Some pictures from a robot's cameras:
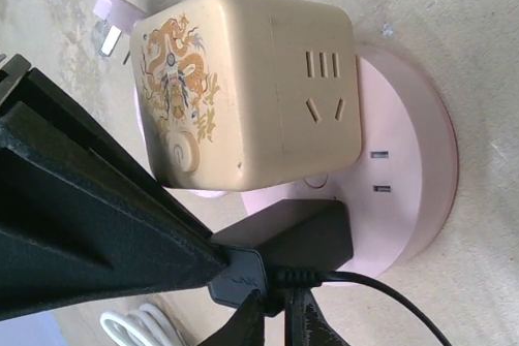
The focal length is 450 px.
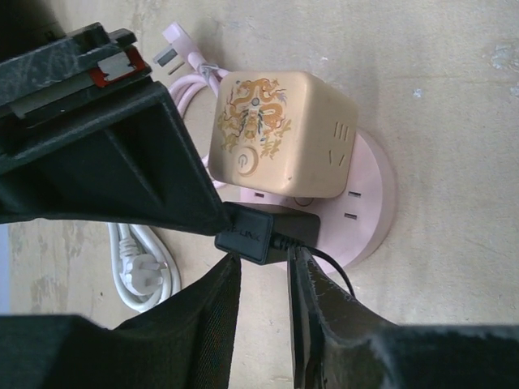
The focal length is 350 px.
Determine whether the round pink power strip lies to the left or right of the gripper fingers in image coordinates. right
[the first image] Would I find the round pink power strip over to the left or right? right
